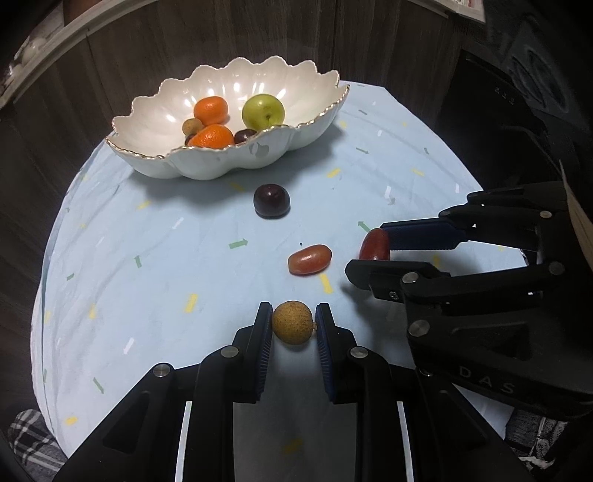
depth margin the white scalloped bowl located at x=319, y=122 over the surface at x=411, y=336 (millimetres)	106
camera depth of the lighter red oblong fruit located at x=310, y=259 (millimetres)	152
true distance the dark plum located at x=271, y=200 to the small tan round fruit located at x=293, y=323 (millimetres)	100
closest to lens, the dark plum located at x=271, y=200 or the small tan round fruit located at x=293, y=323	small tan round fruit
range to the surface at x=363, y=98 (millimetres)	309
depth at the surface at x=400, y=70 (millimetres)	448
